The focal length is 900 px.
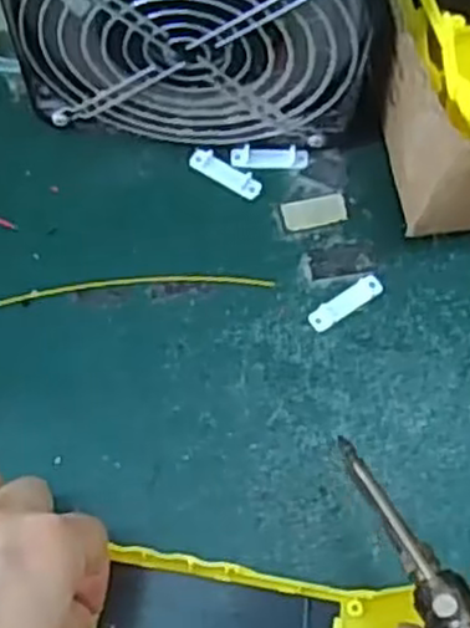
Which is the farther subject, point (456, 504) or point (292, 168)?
point (292, 168)

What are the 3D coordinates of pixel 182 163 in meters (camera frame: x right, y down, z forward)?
(-0.026, -0.074, 0.437)

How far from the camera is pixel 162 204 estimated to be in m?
0.429

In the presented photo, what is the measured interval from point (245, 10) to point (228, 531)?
210 mm

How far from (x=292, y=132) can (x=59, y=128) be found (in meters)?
0.115

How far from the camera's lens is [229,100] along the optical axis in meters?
0.397

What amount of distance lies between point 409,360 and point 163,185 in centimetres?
14.2

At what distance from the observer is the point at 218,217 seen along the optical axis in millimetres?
427

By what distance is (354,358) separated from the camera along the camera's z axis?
0.405m

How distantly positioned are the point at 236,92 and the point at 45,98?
97mm

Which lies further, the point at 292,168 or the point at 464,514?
the point at 292,168

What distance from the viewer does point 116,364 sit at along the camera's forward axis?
1.311 ft

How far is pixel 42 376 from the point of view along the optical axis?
399mm

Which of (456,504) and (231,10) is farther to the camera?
(456,504)

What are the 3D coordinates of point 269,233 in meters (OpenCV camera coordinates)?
(0.016, -0.038, 0.425)

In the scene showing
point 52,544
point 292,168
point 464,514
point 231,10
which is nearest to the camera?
point 52,544

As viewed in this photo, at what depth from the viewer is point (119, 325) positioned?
0.406 m

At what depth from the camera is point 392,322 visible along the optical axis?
1.353ft

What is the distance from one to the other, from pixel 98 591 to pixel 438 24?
10.28 inches

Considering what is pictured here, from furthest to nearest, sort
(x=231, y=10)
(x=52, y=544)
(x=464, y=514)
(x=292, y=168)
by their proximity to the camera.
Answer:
(x=292, y=168)
(x=464, y=514)
(x=231, y=10)
(x=52, y=544)

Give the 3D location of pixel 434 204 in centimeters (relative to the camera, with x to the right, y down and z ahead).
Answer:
(8.5, -4.7, 38.7)

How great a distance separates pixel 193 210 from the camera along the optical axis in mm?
428

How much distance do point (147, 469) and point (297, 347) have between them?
0.086 metres
